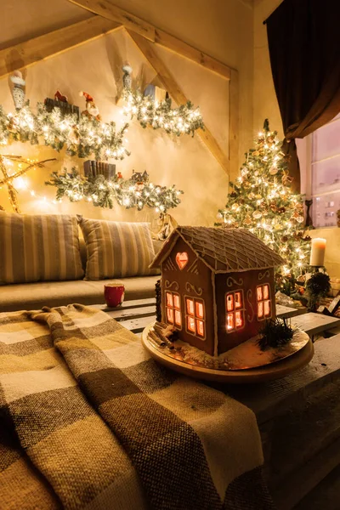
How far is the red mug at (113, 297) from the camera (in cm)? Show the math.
Edges: (114, 284), (114, 308)
True size ~ 10.6 cm
Size in pixels = 308 - 284 = 24 px
Focal length ~ 290 px
Depth = focal length * true size / size in pixels = 290 * 10.6 / 24 = 128.1 cm
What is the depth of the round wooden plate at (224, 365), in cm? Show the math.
Edges: (142, 345), (314, 350)
True size ~ 33.1 cm
Size in pixels = sqrt((314 - 142)**2 + (350 - 345)**2) = 172 px
Depth = focal length * true size / size in pixels = 290 * 33.1 / 172 = 55.8 cm
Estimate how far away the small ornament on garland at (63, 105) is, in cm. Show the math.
Edges: (44, 100), (79, 115)
True size ~ 31.4 cm
Size in pixels = sqrt((79 - 44)**2 + (115 - 100)**2) = 38 px
Depth = focal length * true size / size in pixels = 290 * 31.4 / 38 = 239.6 cm
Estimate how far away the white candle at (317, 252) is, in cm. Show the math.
Edges: (319, 237), (315, 267)
True size ~ 25.3 cm
Size in pixels = sqrt((319 - 315)**2 + (267 - 237)**2) = 30 px
Depth = focal length * true size / size in pixels = 290 * 25.3 / 30 = 244.6 cm
